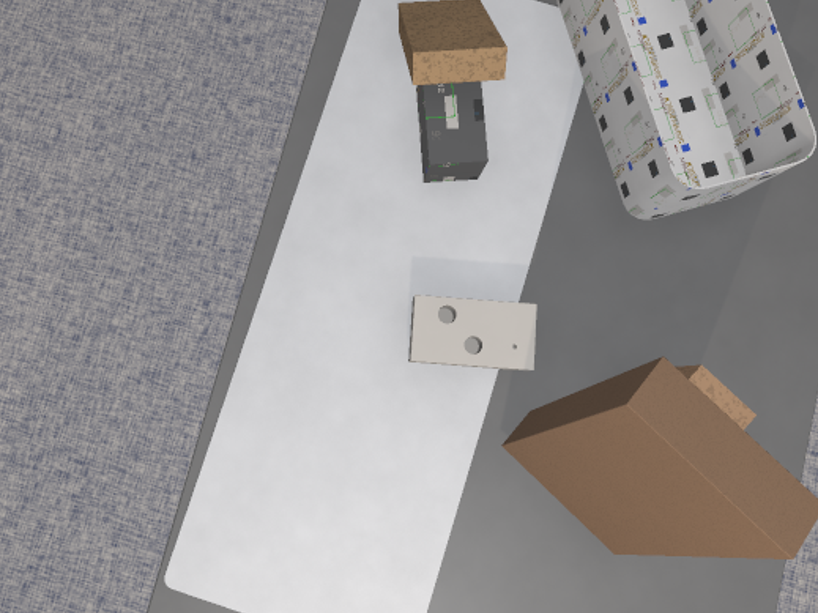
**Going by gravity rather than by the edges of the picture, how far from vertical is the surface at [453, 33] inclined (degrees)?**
46°

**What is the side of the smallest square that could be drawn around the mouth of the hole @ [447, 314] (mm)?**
18 millimetres

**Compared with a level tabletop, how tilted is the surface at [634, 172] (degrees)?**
90°

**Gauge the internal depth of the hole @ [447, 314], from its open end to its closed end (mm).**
24 millimetres

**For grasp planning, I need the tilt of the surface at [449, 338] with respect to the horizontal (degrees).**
0°

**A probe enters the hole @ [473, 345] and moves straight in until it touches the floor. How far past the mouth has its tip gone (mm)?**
21 millimetres

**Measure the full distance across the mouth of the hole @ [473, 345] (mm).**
18 millimetres

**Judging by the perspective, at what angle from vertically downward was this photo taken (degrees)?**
7°

